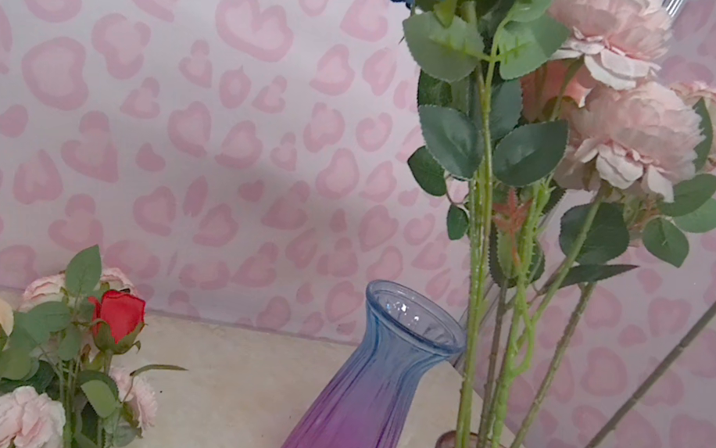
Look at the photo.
> As seen in the photo, which lies farther from the camera: point (313, 447) or point (405, 166)?
point (405, 166)
> Who's closer to the camera, the purple vase at (350, 424) or point (317, 231)?
purple vase at (350, 424)
> Along the viewing direction, how far away is point (603, 284) in metres?
0.909
> Point (408, 317): more than 1.2 m from the lens or not?
No
> Can you tell how much farther the camera is from point (158, 426) than from point (601, 72) in metres?
0.201
> Based on this photo, what's the distance between the purple vase at (350, 424) and point (603, 284) in metres?
0.588
> how far is it point (405, 166) to point (158, 426)
(in metres)
0.506
